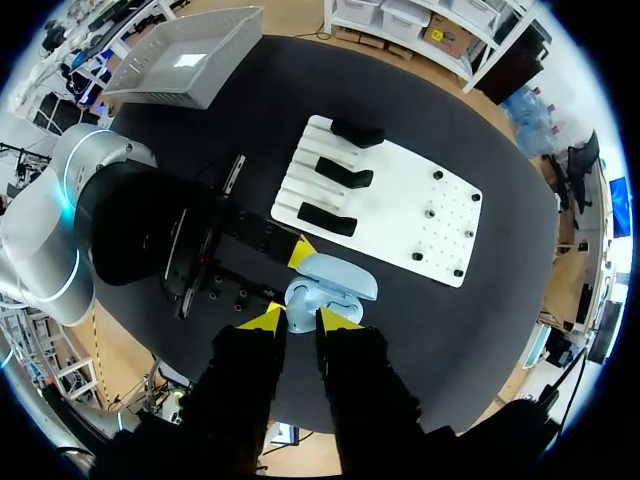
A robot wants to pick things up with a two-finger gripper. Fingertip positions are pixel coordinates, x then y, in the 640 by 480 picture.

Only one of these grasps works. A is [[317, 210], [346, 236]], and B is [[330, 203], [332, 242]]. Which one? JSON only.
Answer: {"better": "B", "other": "slips"}

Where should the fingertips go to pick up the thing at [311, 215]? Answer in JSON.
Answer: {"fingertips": [[319, 237], [331, 204]]}

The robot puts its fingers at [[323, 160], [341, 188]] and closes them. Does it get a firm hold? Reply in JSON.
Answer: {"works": false, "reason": "finger_hits_object"}

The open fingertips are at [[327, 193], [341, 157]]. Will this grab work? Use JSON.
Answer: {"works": true}

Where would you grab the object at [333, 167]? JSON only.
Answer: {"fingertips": [[335, 192], [347, 162]]}

